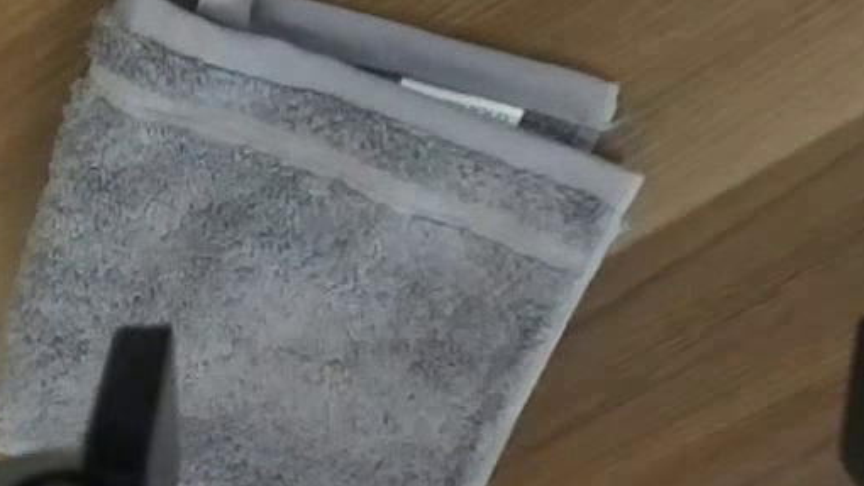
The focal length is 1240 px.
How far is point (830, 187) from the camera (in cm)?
42.1
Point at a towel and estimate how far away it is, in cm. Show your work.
Position in the image: (324, 266)
Opposite edges: (50, 162), (554, 348)
Apparent size = √((554 − 50)² + (348 − 162)²) = 537 px
Physical size ≈ 18.3 cm
Distance from the camera = focal length × physical size / apparent size = 1240 × 18.3 / 537 = 42.3 cm
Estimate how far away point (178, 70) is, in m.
0.380
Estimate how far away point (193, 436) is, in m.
0.457
